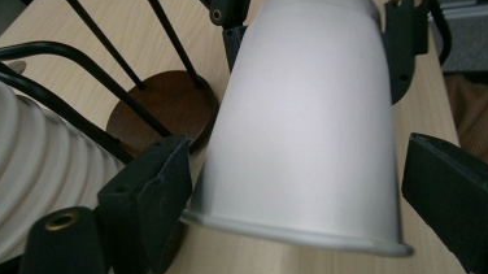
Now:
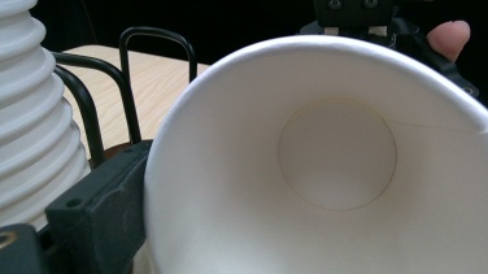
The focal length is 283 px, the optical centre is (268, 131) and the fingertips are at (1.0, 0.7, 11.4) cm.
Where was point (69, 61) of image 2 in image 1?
[7, 56]
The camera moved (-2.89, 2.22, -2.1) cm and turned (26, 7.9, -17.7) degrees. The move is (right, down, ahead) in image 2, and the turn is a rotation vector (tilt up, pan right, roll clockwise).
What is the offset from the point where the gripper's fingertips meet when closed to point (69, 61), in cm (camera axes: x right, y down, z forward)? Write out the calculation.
Same point in image 1: (7, 56)
Lens distortion: small
Without the rotation = (7, 56) rotated by (-26, -7.9, 17.7) degrees = (-29, 97)
Parallax in x = -29 - 69 = -98 px
Pixels from centre = -29 - 268 = -297 px
Depth = (focal length * move right - pixels from centre * move ahead) / parallax = (283 * (-2.89) - (-297) * (-2.1)) / (-98) = (-817.87 - 623.7) / (-98) = -1441.57 / (-98) = 14.7 cm
Right of the camera ≈ -10.5 cm
Down from the camera ≈ -3.7 cm
Offset = (right, down, depth) - fingertips = (-10.5, -3.7, 14.7) - (1.0, 0.7, 11.4) = (-11.5, -4.4, 3.3) cm
Between the fingers? no
